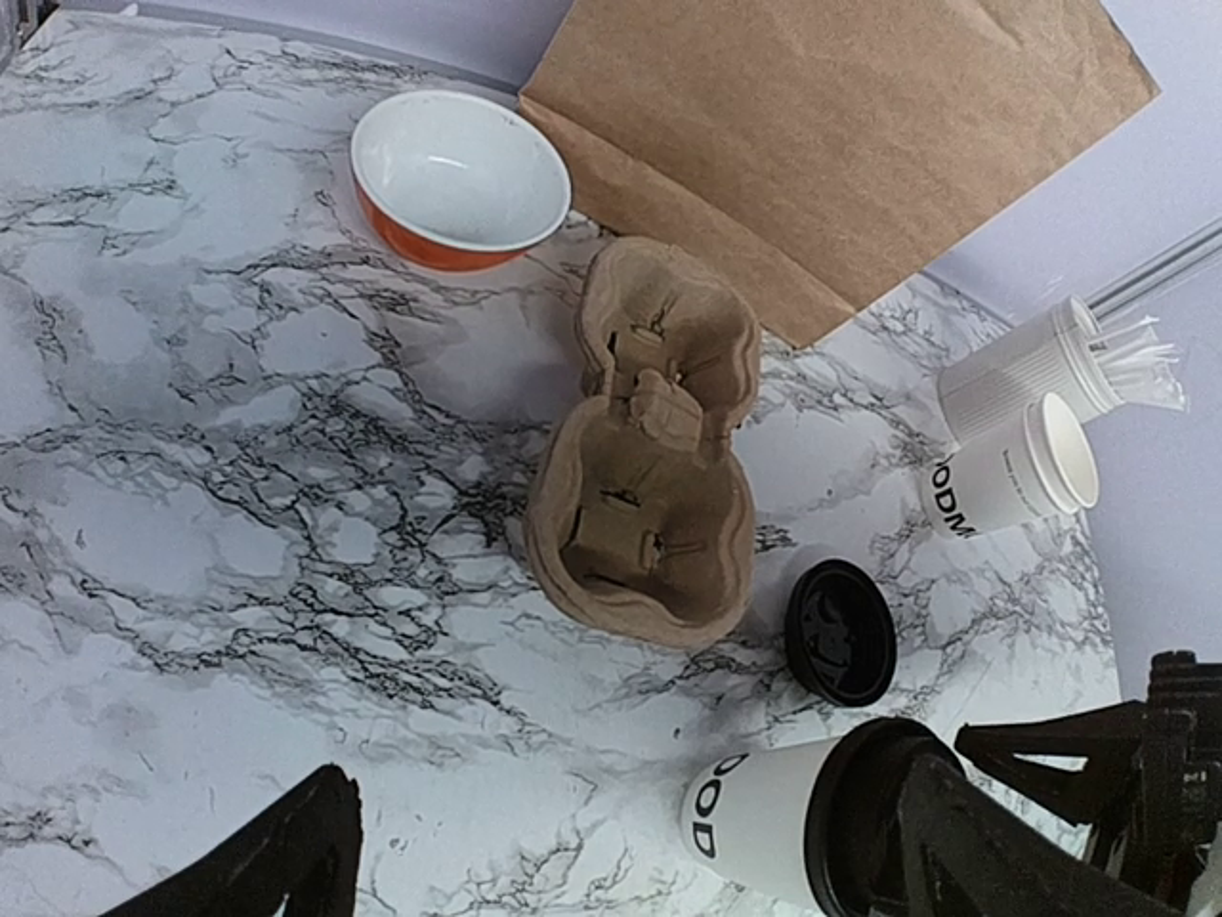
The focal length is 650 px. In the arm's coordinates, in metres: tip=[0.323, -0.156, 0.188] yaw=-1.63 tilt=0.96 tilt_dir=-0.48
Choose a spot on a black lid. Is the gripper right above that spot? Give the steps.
Black lid: at (837, 619)
Spot straight below the gripper: (410, 758)
Gap right in the picture ≈ 0.247 m
Gap up in the picture ≈ 0.078 m
Picture right, in the arm's axes = (cos(yaw), sin(yaw)) = (cos(-1.63), sin(-1.63)) = (-0.059, -0.998)
Picture up, in the arm's axes = (-sin(yaw), cos(yaw)) = (0.998, -0.059)
Move = gap right × picture right + gap up × picture up = 0.247 × (-0.059, -0.998) + 0.078 × (0.998, -0.059) = (0.063, -0.251) m
Target = tip + move = (0.323, -0.156) + (0.063, -0.251) = (0.386, -0.407) m
Length of the move = √(0.063² + (-0.251)²) = 0.259 m
Lined up (within 0.02 m)? 0.259 ≥ 0.02, so no
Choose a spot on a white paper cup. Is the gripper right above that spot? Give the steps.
White paper cup: at (1028, 469)
Spot straight below the gripper: (410, 758)
Gap right in the picture ≈ 0.362 m
Gap up in the picture ≈ 0.165 m
Picture right, in the arm's axes = (cos(yaw), sin(yaw)) = (cos(-1.63), sin(-1.63)) = (-0.059, -0.998)
Picture up, in the arm's axes = (-sin(yaw), cos(yaw)) = (0.998, -0.059)
Move = gap right × picture right + gap up × picture up = 0.362 × (-0.059, -0.998) + 0.165 × (0.998, -0.059) = (0.143, -0.371) m
Target = tip + move = (0.323, -0.156) + (0.143, -0.371) = (0.466, -0.527) m
Length of the move = √(0.143² + (-0.371)²) = 0.398 m
Lined up (within 0.02 m)? 0.398 ≥ 0.02, so no
